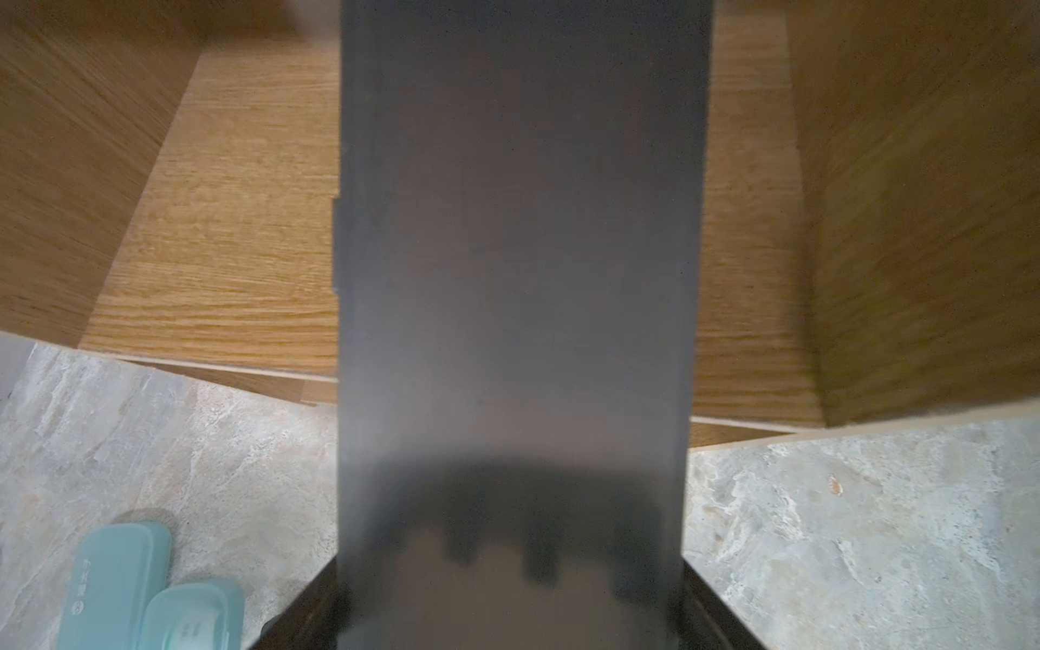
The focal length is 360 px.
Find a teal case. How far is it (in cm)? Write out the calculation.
Pixel: (193, 617)
Endpoints: (144, 614), (243, 614)
Size in the image = 243 - 144 = 99 px
Physical size ≈ 8.5 cm
Distance = focal length * physical size / size in the image = 360 * 8.5 / 99 = 30.9 cm
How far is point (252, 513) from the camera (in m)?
0.322
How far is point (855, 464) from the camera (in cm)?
26.1
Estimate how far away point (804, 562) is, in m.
0.250
